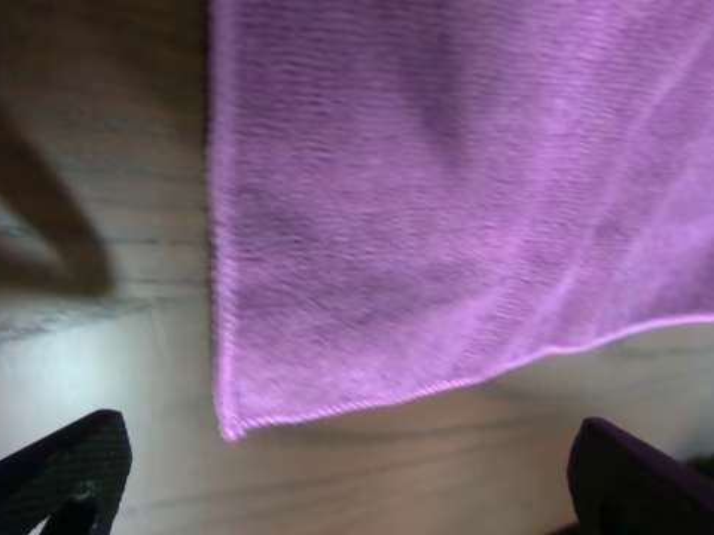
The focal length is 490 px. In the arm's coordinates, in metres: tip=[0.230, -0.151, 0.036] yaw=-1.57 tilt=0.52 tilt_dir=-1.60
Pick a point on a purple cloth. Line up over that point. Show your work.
Purple cloth: at (515, 180)
Going straight down, the gripper lands at: (260, 329)
Offset right in the picture ≈ 0.082 m
Offset up in the picture ≈ 0.031 m
Picture right, in the arm's axes = (cos(yaw), sin(yaw)) = (cos(-1.57), sin(-1.57)) = (0.001, -1.000)
Picture up, in the arm's axes = (-sin(yaw), cos(yaw)) = (1.000, 0.001)
Move = offset right * picture right + offset up * picture up = 0.082 * (0.001, -1.000) + 0.031 * (1.000, 0.001) = (0.031, -0.082) m
Target = tip + move = (0.230, -0.151) + (0.031, -0.082) = (0.261, -0.233) m
Distance to move = sqrt(0.031^2 + (-0.082)^2) = 0.088 m
Lined up before moving (within 0.02 m)? 0.088 >= 0.02, so no
